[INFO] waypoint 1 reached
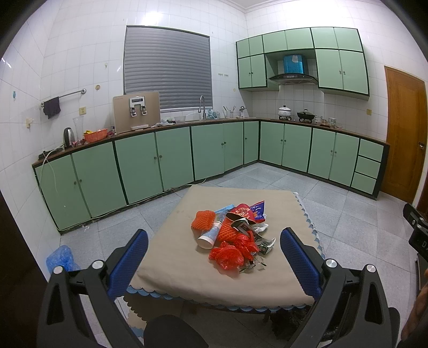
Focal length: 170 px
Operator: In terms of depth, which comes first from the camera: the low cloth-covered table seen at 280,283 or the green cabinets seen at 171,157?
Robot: The low cloth-covered table
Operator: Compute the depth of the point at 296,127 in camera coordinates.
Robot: About 7 feet
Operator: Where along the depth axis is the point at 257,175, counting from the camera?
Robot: About 8 feet
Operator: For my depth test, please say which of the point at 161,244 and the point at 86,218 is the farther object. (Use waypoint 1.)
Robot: The point at 86,218
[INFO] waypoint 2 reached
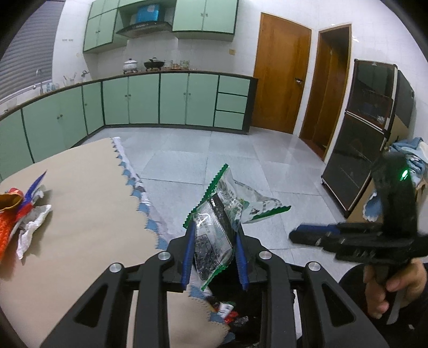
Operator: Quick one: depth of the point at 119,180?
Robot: About 1 foot
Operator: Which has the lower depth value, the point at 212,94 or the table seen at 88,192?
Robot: The table seen at 88,192
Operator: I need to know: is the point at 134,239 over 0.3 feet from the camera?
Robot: Yes
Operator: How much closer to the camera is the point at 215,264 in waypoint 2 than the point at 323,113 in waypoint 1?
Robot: 6 feet
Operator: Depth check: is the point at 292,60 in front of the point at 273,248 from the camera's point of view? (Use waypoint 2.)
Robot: No
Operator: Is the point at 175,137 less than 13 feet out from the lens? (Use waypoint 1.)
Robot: Yes
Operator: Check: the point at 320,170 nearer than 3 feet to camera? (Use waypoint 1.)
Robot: No
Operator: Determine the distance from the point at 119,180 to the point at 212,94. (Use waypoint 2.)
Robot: About 6 feet
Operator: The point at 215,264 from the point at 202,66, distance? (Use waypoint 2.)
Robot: About 8 feet
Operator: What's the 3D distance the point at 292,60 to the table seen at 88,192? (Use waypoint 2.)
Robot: About 9 feet
